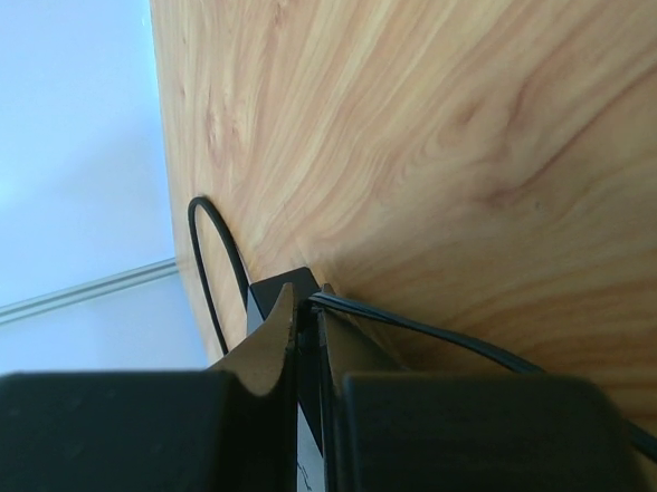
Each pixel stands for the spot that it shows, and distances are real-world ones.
[request] What distance separates the point at [16, 321] from the point at [501, 316]? Answer in a sentence.
[reply] The Euclidean distance from the point at [16, 321] to the point at [501, 316] measures 106 cm.
[request] Which is nearer to us in this shot, the point at [16, 321] or the point at [501, 316]? Answer in a sentence.
[reply] Of the point at [16, 321] and the point at [501, 316], the shallower in depth is the point at [501, 316].
[request] The point at [505, 147] is less than 10 cm from camera, true? Answer yes or no.
[reply] yes
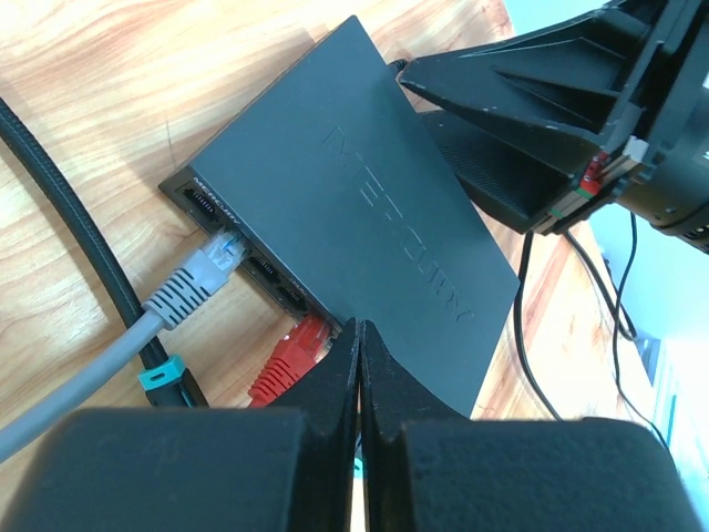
[request] What distance separates the point at [219, 24] from the point at [646, 310]? Answer in a sentence.
[reply] The Euclidean distance from the point at [219, 24] to the point at [646, 310] measures 54 cm.
[request] Which is nearer to us in this shot, the point at [646, 310] or the point at [535, 72]? Answer in a sentence.
[reply] Of the point at [646, 310] and the point at [535, 72], the shallower in depth is the point at [535, 72].
[request] The point at [369, 353] is less than 5.8 cm from camera, true? Answer yes or no.
[reply] no
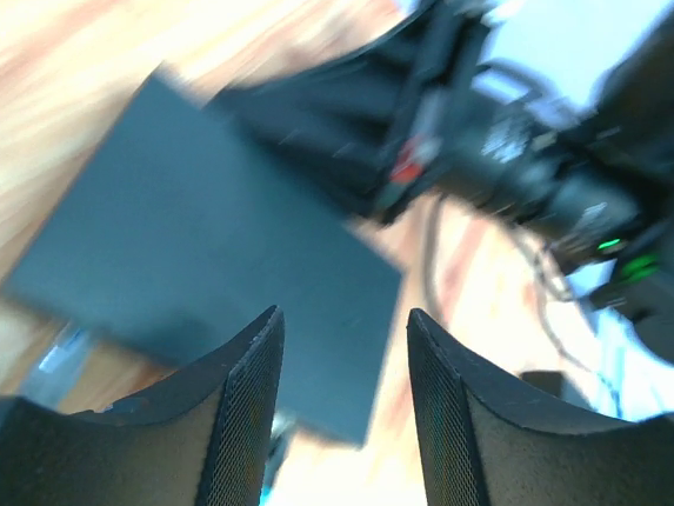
[request] What distance separates the point at [271, 124] from the point at [289, 368]? Answer in a sentence.
[reply] The Euclidean distance from the point at [271, 124] to the point at [289, 368] measures 10 cm.
[request] Which is nearer to us in this shot, the point at [634, 86] or the point at [572, 232]? Answer in a sentence.
[reply] Of the point at [634, 86] and the point at [572, 232], the shallower in depth is the point at [634, 86].
[request] The point at [371, 185] is less than 9 cm from camera, true? Answer yes or no.
[reply] no
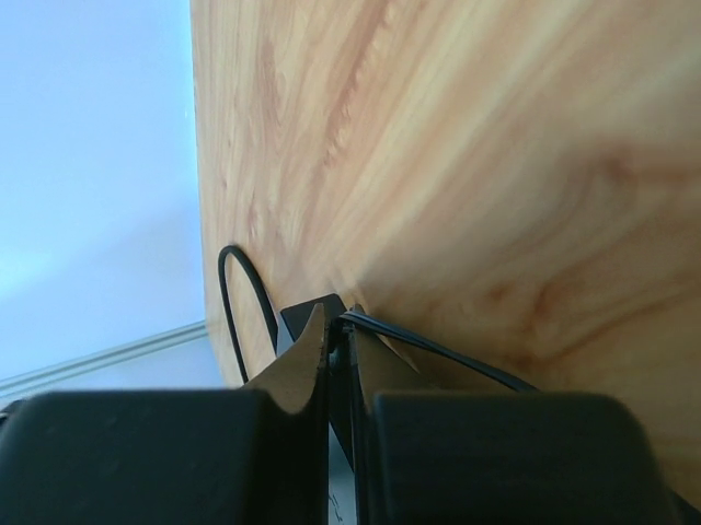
[request] What distance separates the point at [275, 376] from the point at [121, 221]? Answer in a sentence.
[reply] The Euclidean distance from the point at [275, 376] to the point at [121, 221] measures 50 cm.
[request] Which is nearer to us in this shot, the point at [305, 252] or the point at [181, 242]? Answer in a sentence.
[reply] Of the point at [305, 252] and the point at [181, 242], the shallower in depth is the point at [305, 252].
[request] The point at [18, 100] is less than 13 cm from camera, true? Answer yes or no.
[reply] no
